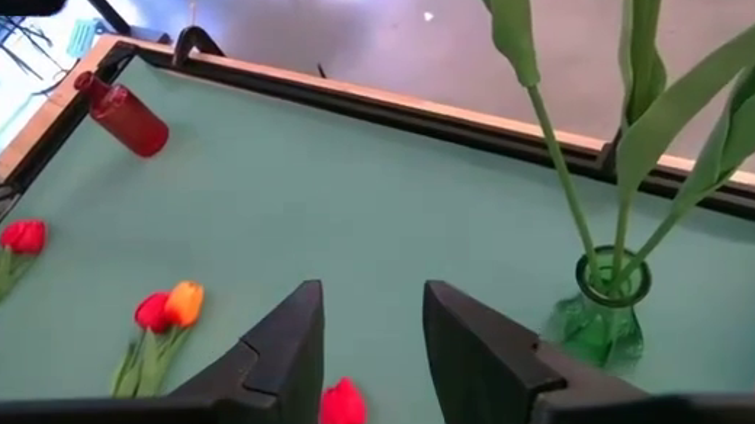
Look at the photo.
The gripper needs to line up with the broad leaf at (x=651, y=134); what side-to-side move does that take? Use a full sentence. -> The side offset from the fingertips to the broad leaf at (x=651, y=134) works out to 11.9 cm right.
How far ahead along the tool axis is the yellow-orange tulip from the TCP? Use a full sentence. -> The approach-axis offset between the TCP and the yellow-orange tulip is 32.3 cm.
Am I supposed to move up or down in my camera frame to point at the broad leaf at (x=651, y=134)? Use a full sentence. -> From the wrist cam's viewpoint, getting the tool on the broad leaf at (x=651, y=134) means going up.
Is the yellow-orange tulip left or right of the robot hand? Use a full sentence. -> To reach the yellow-orange tulip, the hand has to go left.
